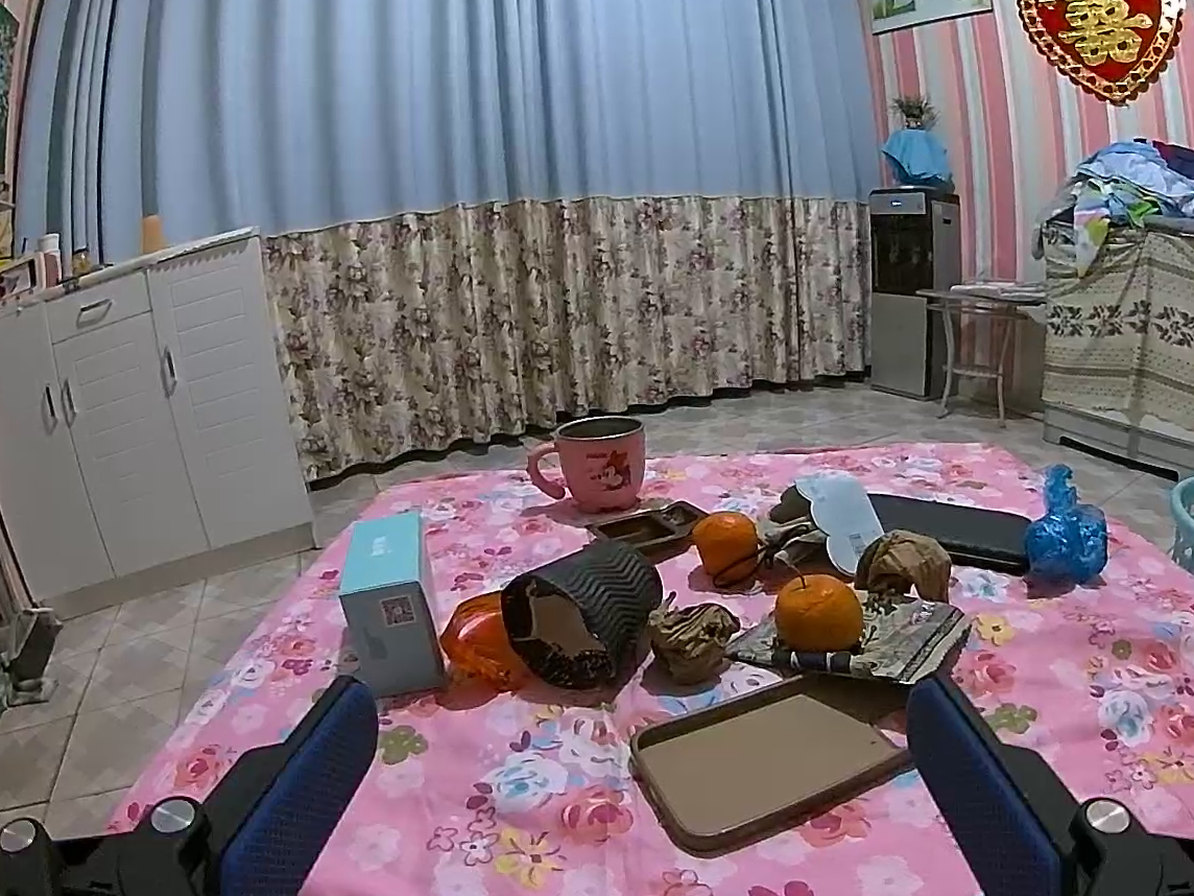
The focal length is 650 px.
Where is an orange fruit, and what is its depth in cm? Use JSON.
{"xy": [820, 616], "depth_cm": 32.5}
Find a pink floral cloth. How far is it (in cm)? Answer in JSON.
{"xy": [495, 894], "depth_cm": 21.1}
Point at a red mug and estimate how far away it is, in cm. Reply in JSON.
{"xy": [599, 451], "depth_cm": 54.4}
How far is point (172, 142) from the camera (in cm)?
148.3
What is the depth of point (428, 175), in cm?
207.7
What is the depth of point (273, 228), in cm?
184.7
